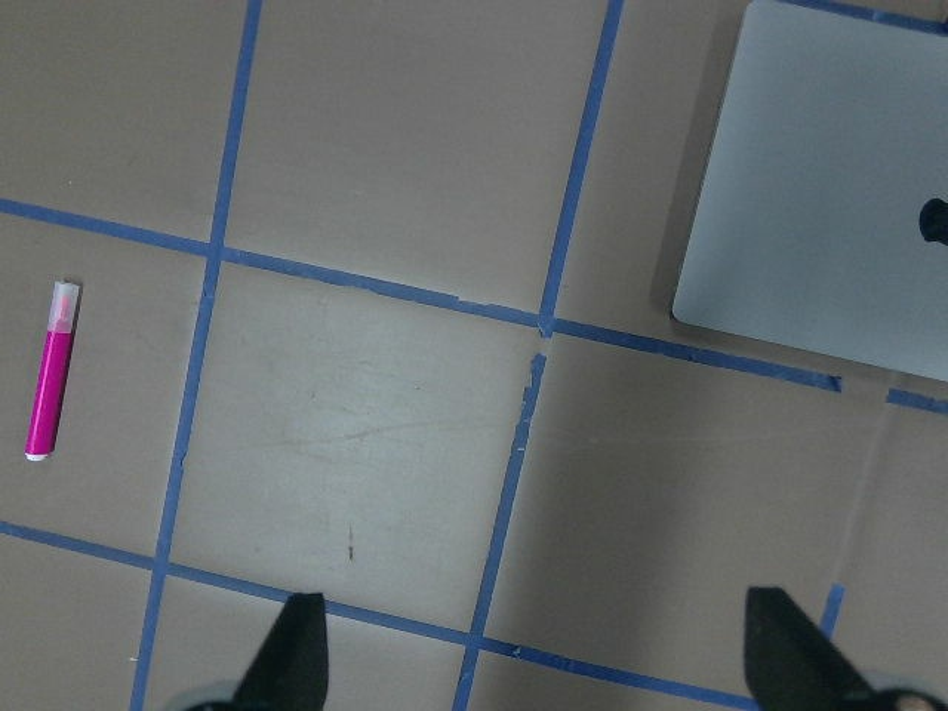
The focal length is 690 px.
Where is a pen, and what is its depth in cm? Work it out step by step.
Position in the image: (51, 384)
Opposite edges: (37, 459), (69, 283)
Apparent span = √((69 - 37)² + (459 - 283)²) = 179 px
Actual span ≈ 13.2 cm
Depth = focal length × actual span / apparent span = 690 × 13.2 / 179 = 50.9 cm
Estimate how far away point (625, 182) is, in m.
0.463
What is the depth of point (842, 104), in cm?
44.1
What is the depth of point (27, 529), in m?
0.517
